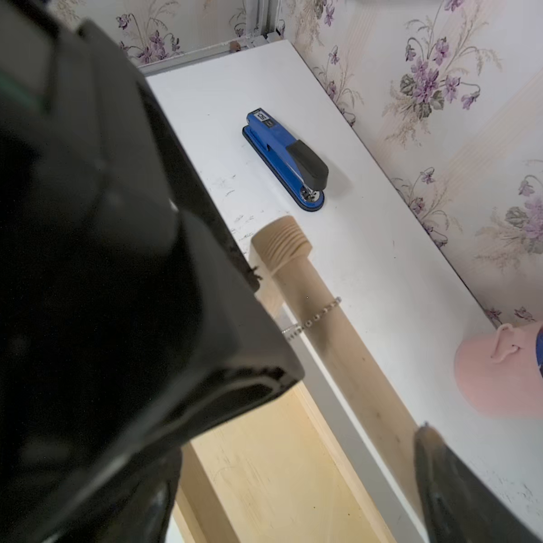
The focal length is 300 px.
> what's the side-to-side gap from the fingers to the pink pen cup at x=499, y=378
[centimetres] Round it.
Around 22 cm right.
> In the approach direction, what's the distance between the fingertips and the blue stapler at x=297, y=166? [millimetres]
That'd be 345 mm.
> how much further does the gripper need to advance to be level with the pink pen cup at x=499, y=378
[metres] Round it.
0.18 m along the approach axis.
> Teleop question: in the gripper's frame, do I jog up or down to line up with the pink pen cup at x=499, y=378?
Go down.
